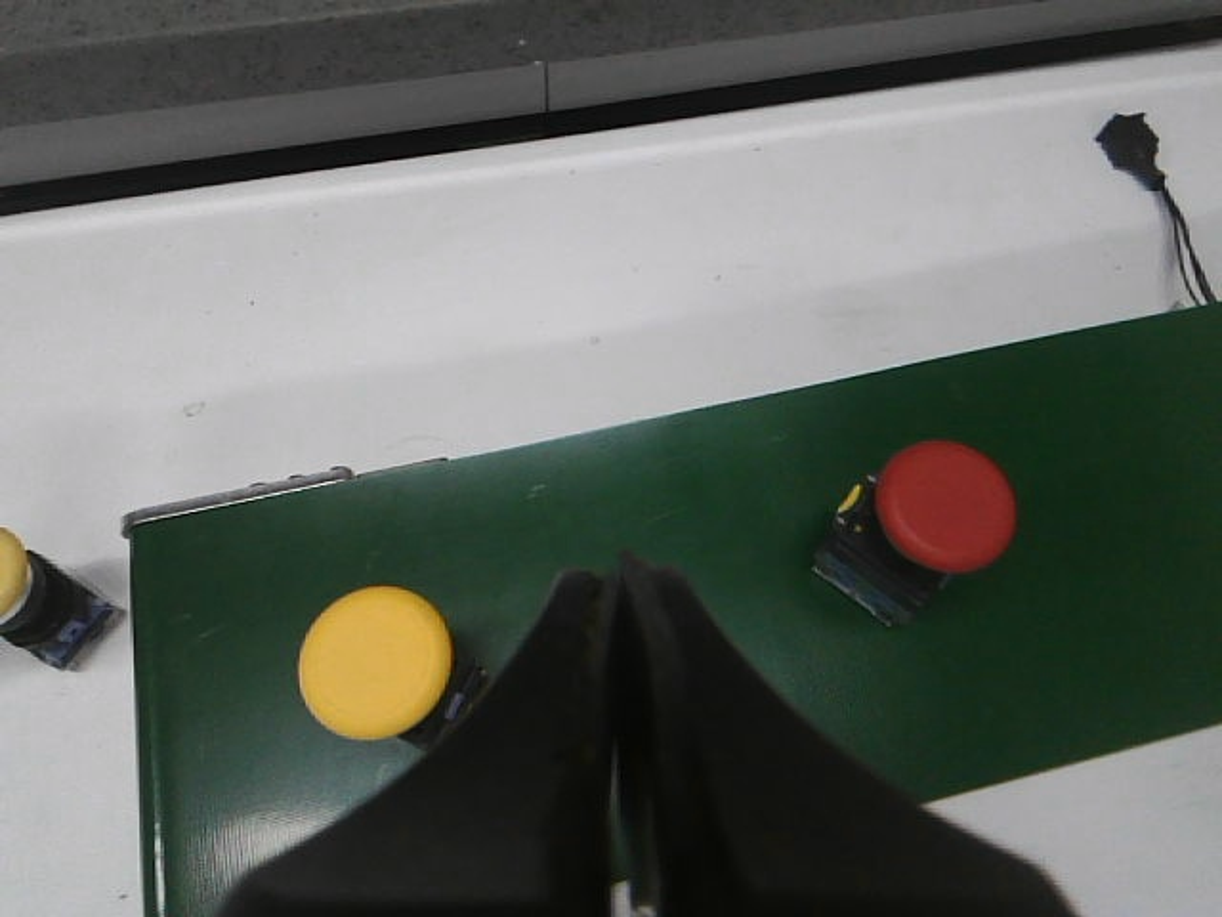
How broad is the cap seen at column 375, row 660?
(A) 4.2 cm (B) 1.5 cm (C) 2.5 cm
(A)
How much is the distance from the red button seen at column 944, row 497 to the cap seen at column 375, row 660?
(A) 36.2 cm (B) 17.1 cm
(B)
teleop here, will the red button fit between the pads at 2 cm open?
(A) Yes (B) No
(B)
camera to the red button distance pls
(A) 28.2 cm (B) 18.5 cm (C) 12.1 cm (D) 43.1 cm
(A)
